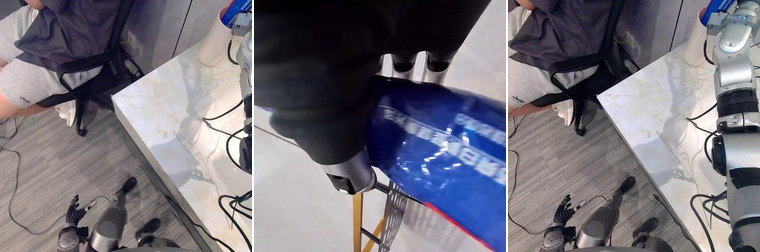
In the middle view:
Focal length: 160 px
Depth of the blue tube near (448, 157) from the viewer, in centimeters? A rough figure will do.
7 centimeters from the camera.

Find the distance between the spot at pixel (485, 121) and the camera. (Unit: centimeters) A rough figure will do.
The camera is 6 centimeters from the spot at pixel (485, 121).

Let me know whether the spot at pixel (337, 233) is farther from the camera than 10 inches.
Yes

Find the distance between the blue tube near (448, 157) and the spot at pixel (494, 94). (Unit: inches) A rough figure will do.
The distance is about 6 inches.

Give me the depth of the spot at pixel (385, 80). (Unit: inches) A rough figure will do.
Looks like 4 inches.

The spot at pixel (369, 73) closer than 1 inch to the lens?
No

